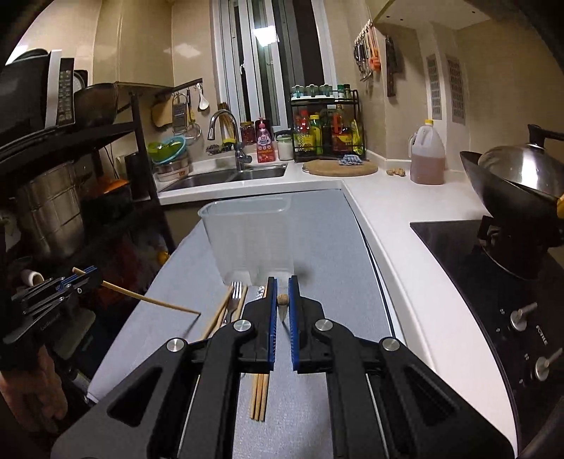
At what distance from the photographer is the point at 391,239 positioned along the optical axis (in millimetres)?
381

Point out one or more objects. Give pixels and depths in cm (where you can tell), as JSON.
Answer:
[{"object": "fork", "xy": [235, 297], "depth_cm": 37.0}, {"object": "clear tub", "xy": [246, 240]}]

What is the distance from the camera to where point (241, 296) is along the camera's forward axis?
14.55 inches

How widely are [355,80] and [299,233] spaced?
1088mm

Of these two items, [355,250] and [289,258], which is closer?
[289,258]

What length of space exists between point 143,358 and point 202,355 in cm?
30.2

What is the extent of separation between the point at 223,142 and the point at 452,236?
112.3 centimetres

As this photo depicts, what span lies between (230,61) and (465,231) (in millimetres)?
1605

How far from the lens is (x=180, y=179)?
1.233 meters

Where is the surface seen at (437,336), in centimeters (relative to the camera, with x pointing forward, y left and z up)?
(18.3, -18.4, -12.4)

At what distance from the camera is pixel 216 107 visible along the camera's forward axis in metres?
1.191

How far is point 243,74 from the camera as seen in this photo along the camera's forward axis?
1.174 m

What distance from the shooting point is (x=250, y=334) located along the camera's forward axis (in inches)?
3.00

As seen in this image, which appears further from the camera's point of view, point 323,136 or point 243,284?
point 323,136

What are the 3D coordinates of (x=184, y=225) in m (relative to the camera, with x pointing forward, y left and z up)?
(0.940, 0.453, 0.027)

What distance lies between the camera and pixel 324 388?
8.20 inches

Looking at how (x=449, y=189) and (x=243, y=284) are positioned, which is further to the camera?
(x=449, y=189)

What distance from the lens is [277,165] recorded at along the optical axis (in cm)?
121.9
